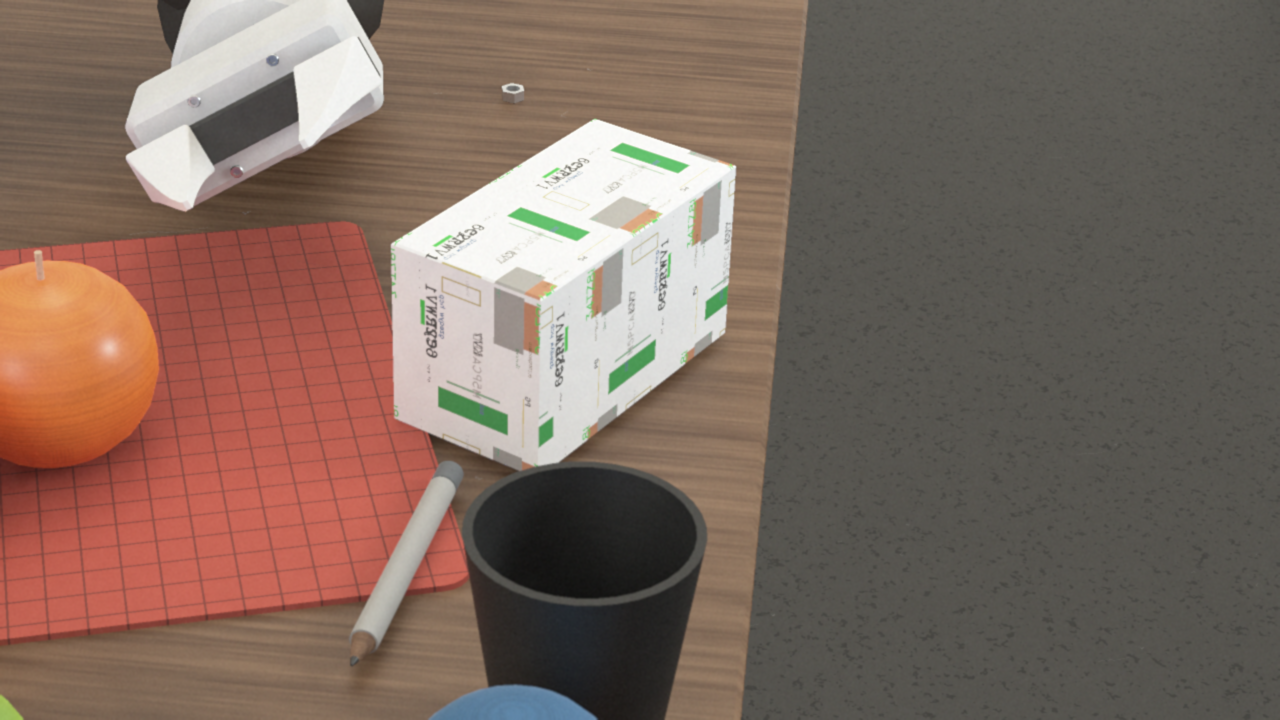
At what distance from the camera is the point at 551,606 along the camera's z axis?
668 millimetres

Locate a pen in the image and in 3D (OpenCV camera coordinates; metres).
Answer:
[404, 561], at (-0.077, 0.066, 0.789)

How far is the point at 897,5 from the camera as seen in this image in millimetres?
2879

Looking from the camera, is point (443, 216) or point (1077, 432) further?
point (1077, 432)

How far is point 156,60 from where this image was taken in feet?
3.72

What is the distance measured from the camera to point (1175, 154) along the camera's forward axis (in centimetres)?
256.8

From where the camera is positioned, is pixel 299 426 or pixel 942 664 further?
pixel 942 664

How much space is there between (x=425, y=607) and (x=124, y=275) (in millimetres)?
245

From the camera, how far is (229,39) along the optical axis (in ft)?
3.15

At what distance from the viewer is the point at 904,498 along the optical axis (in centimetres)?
200.6

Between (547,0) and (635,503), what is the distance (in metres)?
0.54

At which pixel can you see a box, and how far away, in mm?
(560,293), 818 mm

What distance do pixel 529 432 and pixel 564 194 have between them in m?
0.09

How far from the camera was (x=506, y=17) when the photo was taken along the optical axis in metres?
1.19

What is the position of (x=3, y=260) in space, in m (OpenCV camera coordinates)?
(-0.254, -0.040, 0.964)

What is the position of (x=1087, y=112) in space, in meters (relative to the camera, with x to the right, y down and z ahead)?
(0.490, -0.271, 2.648)

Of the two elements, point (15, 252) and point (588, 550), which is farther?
point (15, 252)

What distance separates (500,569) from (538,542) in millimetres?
16

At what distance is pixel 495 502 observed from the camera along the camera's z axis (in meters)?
0.71
